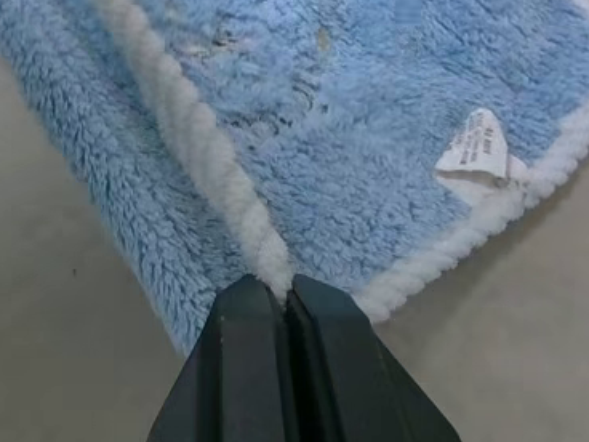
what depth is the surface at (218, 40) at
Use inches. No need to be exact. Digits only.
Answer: 5
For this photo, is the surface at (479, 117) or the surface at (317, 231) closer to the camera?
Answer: surface at (317, 231)
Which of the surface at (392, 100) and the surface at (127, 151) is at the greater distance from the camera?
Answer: surface at (392, 100)
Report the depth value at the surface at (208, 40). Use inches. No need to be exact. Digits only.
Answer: 5
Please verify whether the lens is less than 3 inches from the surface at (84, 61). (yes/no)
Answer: No
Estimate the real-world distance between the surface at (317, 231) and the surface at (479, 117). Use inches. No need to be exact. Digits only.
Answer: 2
